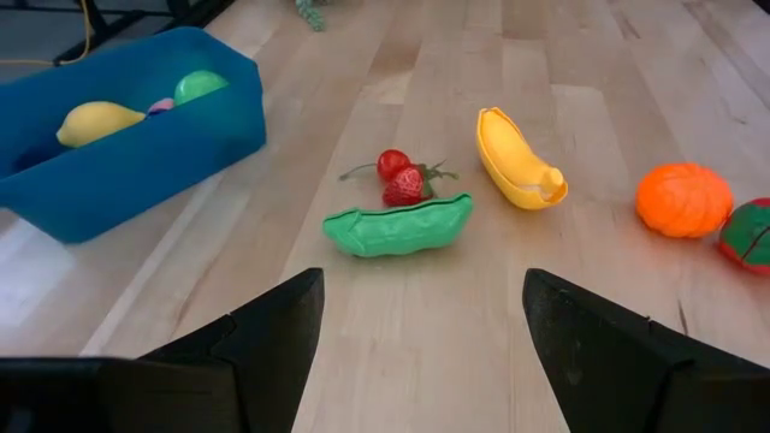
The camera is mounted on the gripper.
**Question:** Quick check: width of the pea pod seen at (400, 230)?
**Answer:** About 2.8 centimeters.

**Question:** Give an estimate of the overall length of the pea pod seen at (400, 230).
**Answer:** About 8.2 centimeters.

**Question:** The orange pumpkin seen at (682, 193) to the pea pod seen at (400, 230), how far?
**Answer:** About 17.3 centimeters.

